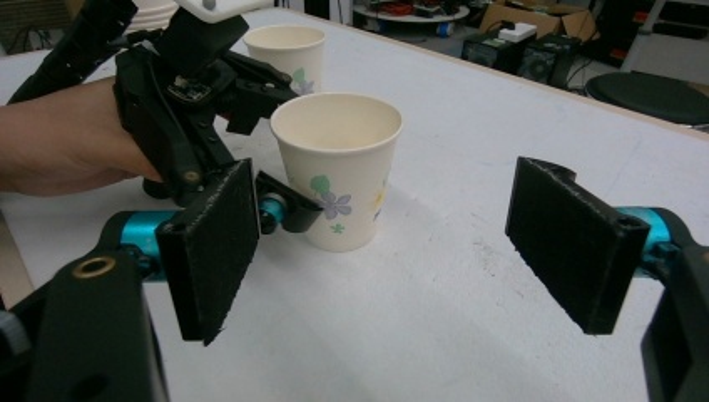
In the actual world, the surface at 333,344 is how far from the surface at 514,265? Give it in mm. 121
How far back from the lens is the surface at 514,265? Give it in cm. 22.3
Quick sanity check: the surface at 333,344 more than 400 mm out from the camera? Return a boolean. False
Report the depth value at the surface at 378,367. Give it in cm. 17.4
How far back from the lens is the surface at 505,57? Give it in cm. 154.0
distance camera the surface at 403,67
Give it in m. 0.481
